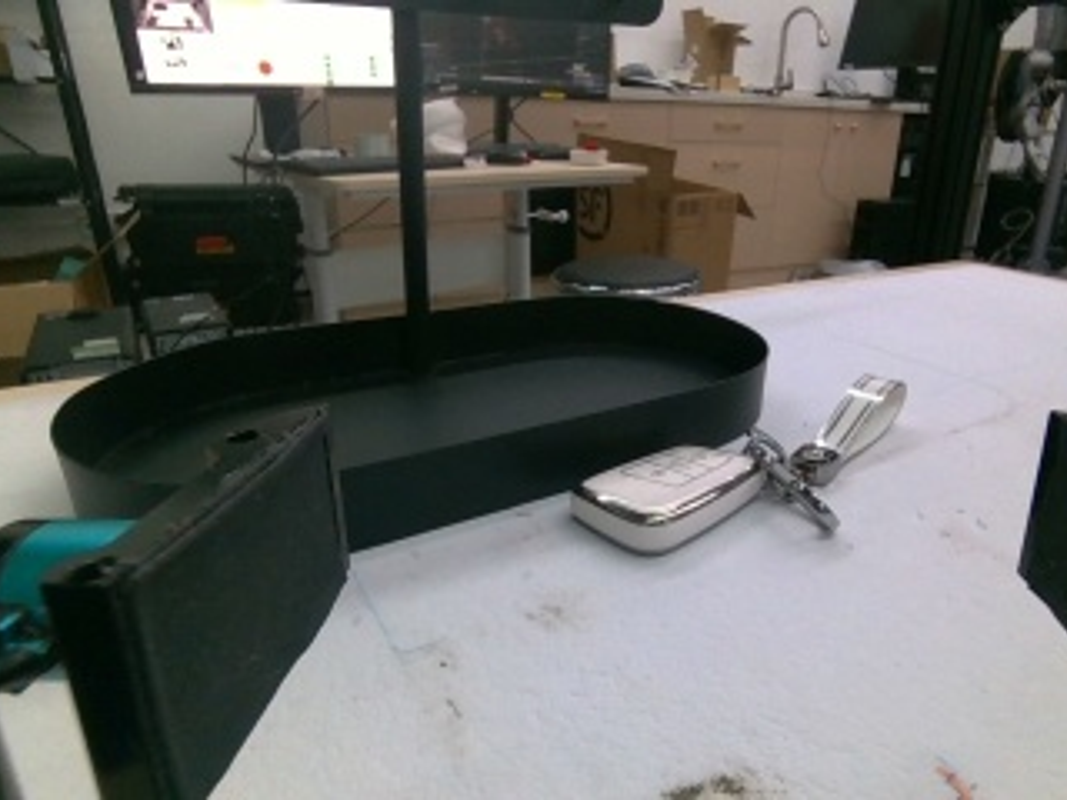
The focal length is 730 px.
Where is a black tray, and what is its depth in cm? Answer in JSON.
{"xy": [568, 385], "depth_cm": 37.7}
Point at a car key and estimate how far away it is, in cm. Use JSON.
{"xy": [861, 418], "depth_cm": 31.1}
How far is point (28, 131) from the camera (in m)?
2.431
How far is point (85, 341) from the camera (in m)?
1.309
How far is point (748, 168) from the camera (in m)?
3.050
